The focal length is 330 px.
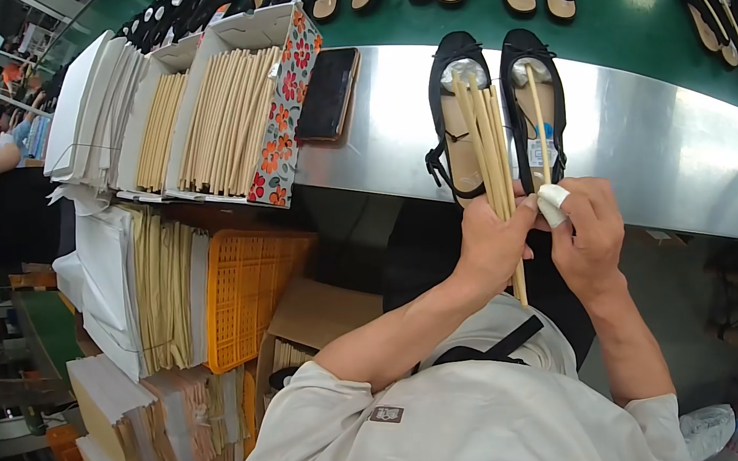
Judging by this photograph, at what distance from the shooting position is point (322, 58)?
1.657 feet

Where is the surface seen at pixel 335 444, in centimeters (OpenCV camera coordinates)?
(-3.4, 17.7, 23.0)

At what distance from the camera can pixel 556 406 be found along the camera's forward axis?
24.9 centimetres

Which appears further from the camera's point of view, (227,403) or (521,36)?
(227,403)

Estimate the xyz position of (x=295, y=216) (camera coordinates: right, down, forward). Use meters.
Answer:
(-0.317, -0.059, 1.391)

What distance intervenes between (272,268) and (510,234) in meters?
0.89

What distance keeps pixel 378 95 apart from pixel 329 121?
3.509 feet

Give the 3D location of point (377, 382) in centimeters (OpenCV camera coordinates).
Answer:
(0.6, 19.0, 37.9)

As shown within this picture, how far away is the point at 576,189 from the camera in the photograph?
0.27 m

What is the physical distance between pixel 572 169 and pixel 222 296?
145.1cm

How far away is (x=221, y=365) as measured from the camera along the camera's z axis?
0.83m

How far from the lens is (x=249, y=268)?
0.93 m

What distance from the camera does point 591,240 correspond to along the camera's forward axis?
25.4 centimetres

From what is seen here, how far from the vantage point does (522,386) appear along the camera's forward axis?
0.29 m

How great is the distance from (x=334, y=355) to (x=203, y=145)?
38.9 centimetres

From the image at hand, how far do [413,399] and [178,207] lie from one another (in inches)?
35.31

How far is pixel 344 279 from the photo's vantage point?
1.34 m

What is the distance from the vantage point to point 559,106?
35.5 cm

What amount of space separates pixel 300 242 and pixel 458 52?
3.108ft
